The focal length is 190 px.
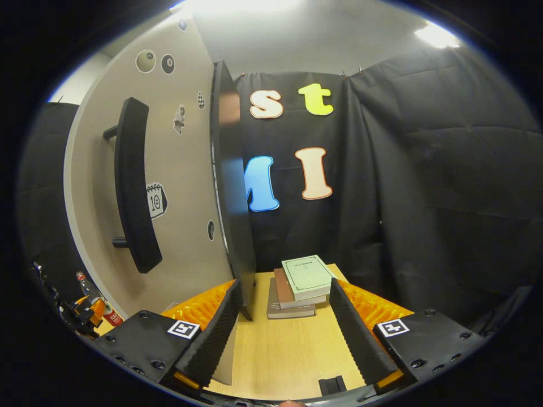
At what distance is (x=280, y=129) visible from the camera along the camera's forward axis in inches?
33.21

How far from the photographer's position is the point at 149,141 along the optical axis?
15.4 centimetres

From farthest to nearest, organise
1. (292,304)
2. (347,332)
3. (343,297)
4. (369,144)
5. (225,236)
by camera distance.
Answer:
(369,144)
(292,304)
(225,236)
(343,297)
(347,332)

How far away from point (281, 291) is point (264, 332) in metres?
0.180

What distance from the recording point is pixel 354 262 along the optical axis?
33.77 inches

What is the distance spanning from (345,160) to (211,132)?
711 millimetres

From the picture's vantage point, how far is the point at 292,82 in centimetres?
83.9

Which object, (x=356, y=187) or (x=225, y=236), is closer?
(x=225, y=236)

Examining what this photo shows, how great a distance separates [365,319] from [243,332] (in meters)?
0.532

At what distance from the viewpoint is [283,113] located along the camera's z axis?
2.764 ft

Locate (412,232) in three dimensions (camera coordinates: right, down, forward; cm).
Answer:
(58.2, 13.5, 57.3)

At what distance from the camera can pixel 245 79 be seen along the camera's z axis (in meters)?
0.813

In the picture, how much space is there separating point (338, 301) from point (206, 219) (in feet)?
0.886

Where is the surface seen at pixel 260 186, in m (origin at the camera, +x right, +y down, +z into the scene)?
(-0.052, -0.088, 0.834)

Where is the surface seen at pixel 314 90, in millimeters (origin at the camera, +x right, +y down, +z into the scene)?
(234, -759, 845)

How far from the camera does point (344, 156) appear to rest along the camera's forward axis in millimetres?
849

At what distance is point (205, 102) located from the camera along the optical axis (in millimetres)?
308

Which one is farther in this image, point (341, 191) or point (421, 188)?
point (341, 191)

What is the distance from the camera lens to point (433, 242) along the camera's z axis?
1.555 feet

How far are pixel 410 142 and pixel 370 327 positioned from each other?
80.1 cm

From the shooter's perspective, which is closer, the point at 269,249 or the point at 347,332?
the point at 347,332

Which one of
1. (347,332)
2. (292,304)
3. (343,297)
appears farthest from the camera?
(292,304)

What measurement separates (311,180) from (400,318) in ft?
2.735
